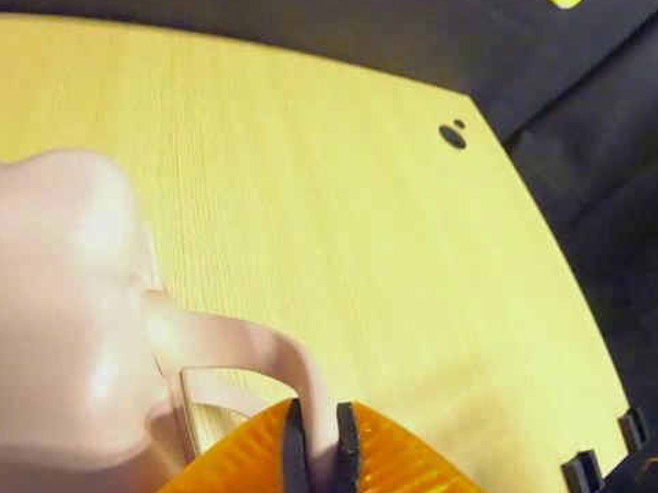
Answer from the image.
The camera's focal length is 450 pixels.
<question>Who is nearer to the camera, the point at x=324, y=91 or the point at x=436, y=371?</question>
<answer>the point at x=436, y=371</answer>
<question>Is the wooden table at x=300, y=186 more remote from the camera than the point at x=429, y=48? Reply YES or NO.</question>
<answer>NO</answer>
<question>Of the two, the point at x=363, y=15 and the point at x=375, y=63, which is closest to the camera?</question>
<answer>the point at x=363, y=15</answer>
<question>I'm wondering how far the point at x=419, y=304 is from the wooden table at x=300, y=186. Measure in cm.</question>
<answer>19.2 centimetres</answer>
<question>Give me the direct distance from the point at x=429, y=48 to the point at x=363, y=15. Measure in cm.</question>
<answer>14.4 centimetres</answer>
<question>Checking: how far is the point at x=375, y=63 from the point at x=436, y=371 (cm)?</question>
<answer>51.3 centimetres</answer>
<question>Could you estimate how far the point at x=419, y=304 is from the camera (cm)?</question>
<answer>45.7 centimetres</answer>
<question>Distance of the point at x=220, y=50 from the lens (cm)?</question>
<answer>51.6 centimetres</answer>
